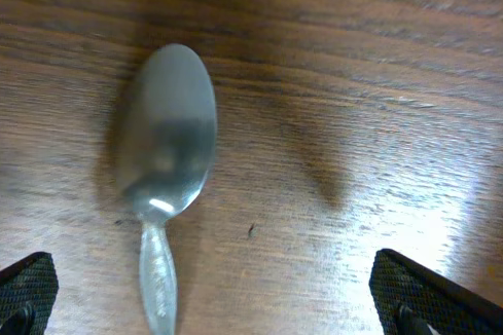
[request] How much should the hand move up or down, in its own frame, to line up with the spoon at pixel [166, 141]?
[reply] up by 35 mm
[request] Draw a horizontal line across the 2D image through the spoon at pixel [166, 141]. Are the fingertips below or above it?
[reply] below
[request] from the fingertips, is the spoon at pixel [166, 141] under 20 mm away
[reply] no
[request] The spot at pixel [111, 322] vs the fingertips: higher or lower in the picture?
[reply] lower
